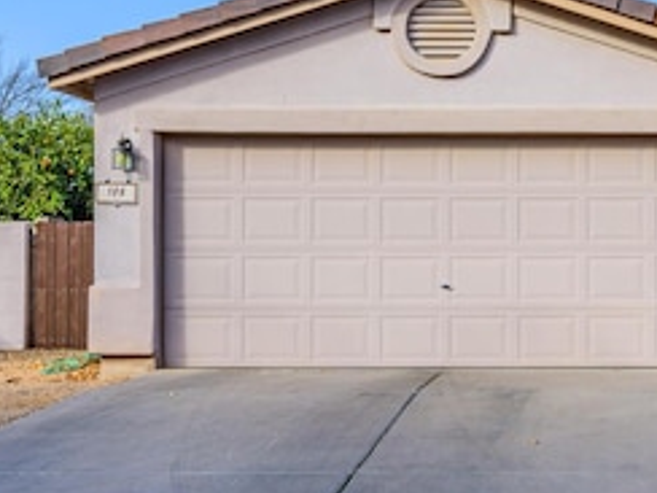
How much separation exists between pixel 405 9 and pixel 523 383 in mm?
3827

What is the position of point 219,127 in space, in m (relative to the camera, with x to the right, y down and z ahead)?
(-1.04, -1.16, 11.88)

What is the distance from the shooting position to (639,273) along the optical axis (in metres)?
11.4

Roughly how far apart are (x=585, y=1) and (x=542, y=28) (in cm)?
57

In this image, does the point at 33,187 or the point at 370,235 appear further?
the point at 33,187

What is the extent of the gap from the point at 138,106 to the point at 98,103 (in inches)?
16.0

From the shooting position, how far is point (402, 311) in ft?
38.7

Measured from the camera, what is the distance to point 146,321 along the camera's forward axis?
39.3 feet

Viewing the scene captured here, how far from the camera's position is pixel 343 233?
38.9 ft

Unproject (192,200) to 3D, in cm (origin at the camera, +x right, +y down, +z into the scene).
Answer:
(-131, -46, 1211)

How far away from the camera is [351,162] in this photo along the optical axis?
11.9 metres

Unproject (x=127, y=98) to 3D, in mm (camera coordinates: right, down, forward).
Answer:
(-1937, -1467, 12091)

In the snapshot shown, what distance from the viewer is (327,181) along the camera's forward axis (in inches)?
469

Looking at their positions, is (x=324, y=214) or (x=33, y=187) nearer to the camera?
(x=324, y=214)

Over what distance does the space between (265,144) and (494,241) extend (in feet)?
8.10

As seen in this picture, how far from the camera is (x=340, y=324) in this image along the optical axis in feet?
39.0

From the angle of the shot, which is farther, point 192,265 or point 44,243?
point 44,243

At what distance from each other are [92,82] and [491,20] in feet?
13.0

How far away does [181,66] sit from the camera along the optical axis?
1200 cm

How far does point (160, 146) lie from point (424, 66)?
107 inches

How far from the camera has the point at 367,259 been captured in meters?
11.8
